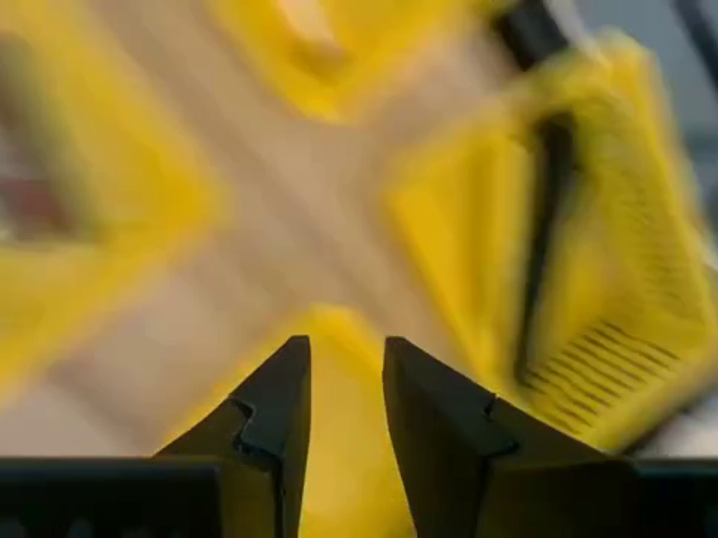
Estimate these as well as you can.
does the gripper need to shift left to line up with the yellow bin at 633,335 no
How much more must the gripper move forward for its fingers to be level with the yellow bin at 633,335? 12.5 cm
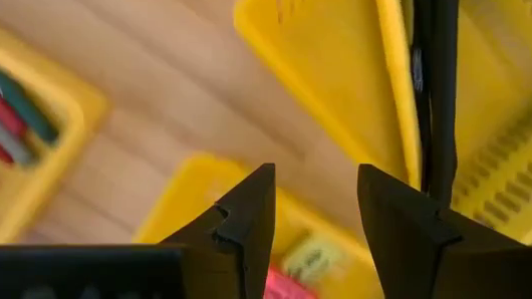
does the gripper need to shift left to line up with the small pink block eraser yes
How much more must the gripper move forward for its fingers to be level with the bright yellow slotted plastic bin at 7,204? 4.5 cm
